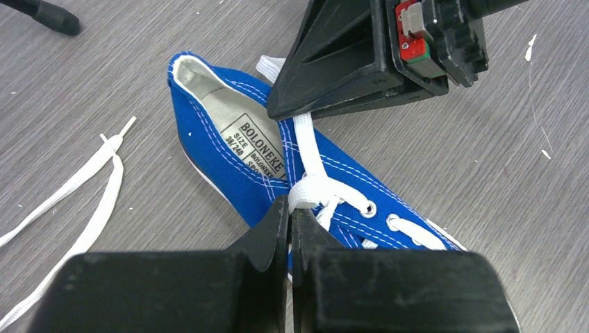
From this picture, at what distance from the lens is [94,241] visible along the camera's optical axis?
0.675 ft

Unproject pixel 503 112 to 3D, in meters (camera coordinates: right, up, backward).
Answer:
(0.162, 0.043, -0.230)

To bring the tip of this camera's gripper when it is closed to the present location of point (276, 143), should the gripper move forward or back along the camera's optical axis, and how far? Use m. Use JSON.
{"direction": "forward", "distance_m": 0.035}

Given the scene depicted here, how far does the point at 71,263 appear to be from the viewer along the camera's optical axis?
33mm

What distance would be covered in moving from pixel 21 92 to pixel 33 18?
0.06 metres

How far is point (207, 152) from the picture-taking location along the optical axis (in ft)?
0.55

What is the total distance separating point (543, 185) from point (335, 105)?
0.18m

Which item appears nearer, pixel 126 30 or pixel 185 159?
pixel 185 159

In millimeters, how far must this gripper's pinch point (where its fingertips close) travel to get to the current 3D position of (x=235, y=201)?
41

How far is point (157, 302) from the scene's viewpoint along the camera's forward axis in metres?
0.03

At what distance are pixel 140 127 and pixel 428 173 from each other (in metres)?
0.22

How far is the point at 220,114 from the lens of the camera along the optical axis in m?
0.17

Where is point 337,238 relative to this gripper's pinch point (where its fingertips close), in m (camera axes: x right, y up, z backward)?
(0.027, -0.020, -0.014)

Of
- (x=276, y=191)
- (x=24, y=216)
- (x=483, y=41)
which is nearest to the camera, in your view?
(x=483, y=41)

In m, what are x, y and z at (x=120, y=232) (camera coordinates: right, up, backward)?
(-0.121, -0.046, -0.207)

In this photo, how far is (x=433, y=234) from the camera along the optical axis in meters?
0.16

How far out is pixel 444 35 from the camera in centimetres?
9.9

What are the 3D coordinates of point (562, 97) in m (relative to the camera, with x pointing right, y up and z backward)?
(0.211, 0.055, -0.234)

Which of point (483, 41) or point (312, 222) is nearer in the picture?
point (312, 222)

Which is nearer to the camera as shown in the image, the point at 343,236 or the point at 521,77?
the point at 343,236

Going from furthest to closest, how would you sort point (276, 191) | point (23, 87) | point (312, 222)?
point (23, 87) > point (276, 191) > point (312, 222)

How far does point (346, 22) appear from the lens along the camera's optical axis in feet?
0.43

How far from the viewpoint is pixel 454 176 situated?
0.22 m

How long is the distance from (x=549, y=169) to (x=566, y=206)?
2.8 centimetres

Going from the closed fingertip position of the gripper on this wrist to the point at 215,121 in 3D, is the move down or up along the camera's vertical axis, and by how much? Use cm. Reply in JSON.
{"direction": "up", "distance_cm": 4.5}

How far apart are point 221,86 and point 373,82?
0.09 meters

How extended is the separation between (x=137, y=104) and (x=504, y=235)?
28.6 centimetres
